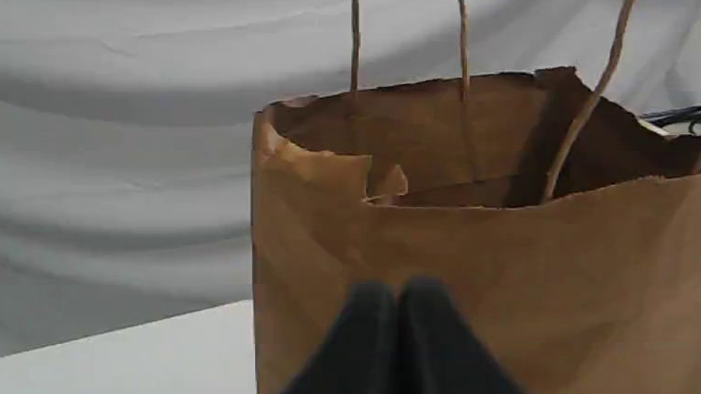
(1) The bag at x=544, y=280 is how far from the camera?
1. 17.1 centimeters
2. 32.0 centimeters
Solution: 2
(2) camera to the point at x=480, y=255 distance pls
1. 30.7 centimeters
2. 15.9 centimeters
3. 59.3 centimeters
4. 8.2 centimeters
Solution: 1
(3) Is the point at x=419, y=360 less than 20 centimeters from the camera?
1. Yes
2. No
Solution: 1
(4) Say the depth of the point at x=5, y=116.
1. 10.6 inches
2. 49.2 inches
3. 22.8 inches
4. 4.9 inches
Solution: 2
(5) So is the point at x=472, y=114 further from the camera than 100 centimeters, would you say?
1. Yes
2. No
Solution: 2
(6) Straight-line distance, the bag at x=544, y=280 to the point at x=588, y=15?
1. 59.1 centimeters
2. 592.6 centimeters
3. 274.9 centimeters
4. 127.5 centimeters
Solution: 4
